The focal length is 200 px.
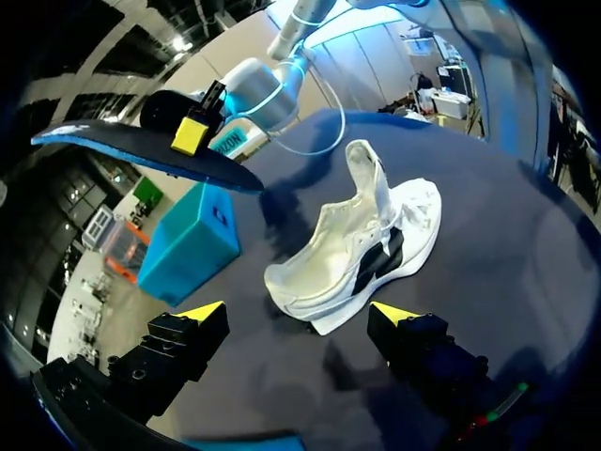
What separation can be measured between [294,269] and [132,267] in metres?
3.145

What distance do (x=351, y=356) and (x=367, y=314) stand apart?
62 millimetres

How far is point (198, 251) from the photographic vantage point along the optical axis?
1.392ft

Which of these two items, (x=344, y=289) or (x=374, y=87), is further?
(x=374, y=87)

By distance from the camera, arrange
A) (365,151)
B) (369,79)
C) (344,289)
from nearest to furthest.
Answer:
1. (365,151)
2. (344,289)
3. (369,79)

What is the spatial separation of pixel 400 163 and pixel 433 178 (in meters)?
0.096

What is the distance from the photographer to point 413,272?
0.234 meters

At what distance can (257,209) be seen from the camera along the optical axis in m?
0.572

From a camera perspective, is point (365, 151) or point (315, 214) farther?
point (315, 214)

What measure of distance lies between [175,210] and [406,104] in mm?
2849

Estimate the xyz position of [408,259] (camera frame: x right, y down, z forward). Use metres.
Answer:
(0.142, 0.038, 0.226)

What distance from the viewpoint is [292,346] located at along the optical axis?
0.265 meters

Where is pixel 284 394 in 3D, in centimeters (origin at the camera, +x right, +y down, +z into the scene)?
(-2.1, 23.7, 21.5)

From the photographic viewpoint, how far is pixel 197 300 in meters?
0.452

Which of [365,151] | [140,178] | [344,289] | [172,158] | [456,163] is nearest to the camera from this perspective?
[172,158]

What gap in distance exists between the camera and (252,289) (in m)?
0.380

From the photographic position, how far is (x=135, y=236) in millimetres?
2308

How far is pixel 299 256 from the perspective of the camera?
0.252 metres

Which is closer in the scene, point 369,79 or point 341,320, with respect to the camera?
point 341,320

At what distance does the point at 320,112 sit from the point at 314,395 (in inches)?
44.12

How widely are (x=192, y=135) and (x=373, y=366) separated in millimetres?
313

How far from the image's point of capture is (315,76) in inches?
65.66

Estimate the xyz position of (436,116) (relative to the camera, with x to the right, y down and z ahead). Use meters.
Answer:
(1.632, -1.357, 1.643)
